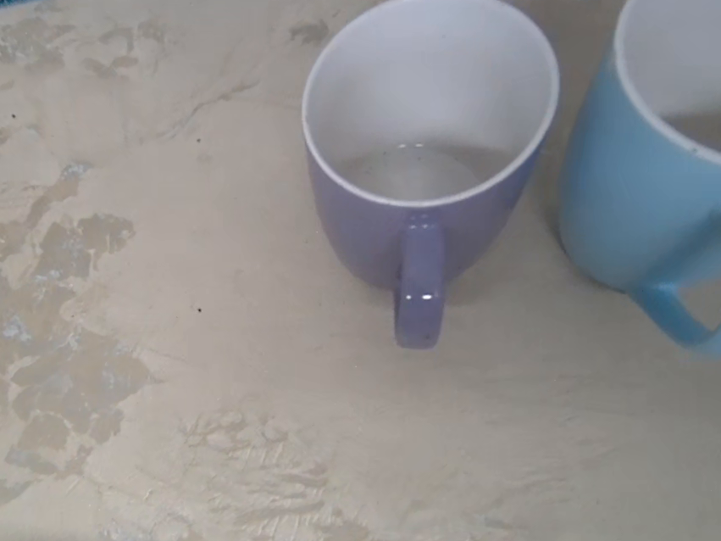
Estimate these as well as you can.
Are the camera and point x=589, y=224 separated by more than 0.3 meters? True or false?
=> false
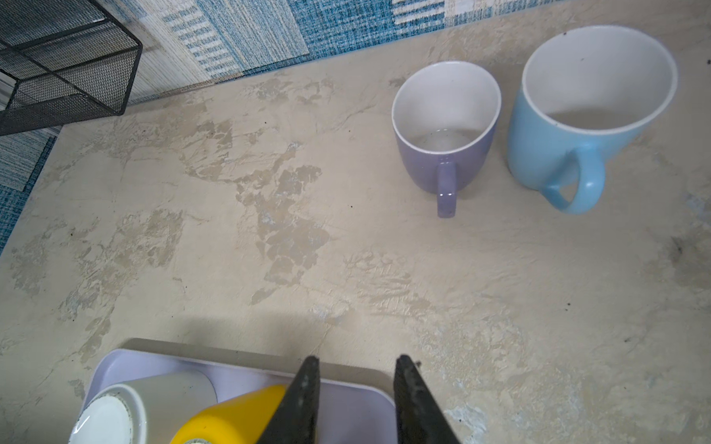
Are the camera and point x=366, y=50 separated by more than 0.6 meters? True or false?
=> false
